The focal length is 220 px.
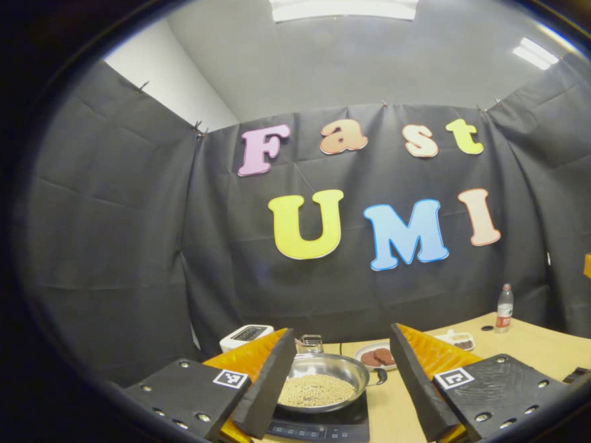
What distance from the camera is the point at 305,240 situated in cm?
98.6

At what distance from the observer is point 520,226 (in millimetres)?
655

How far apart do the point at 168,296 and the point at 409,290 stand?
1.140 metres

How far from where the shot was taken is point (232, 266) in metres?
1.016

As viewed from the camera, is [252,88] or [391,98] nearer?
[391,98]

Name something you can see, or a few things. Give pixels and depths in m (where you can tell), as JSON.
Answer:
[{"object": "black induction cooktop", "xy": [325, 428]}, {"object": "steel pot", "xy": [324, 382], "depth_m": 0.438}, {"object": "white toaster", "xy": [244, 336], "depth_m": 0.649}, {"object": "bottle", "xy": [504, 306], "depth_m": 0.420}]

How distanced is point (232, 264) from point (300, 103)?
261.5cm

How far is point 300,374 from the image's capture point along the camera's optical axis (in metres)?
0.498

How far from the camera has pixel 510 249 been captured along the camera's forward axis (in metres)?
0.667

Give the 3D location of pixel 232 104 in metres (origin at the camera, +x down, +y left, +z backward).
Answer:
(-1.939, 1.052, -2.644)

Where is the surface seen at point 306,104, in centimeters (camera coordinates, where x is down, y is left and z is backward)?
(-184.3, -5.5, -255.8)

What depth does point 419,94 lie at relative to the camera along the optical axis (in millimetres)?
1951

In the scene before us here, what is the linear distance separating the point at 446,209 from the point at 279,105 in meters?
2.734

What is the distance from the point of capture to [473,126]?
3.134 feet

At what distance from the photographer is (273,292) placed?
0.956 metres

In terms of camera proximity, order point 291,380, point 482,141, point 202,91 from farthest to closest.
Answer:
point 202,91 → point 482,141 → point 291,380

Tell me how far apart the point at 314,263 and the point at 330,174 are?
0.506m

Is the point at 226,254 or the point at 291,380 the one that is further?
the point at 226,254
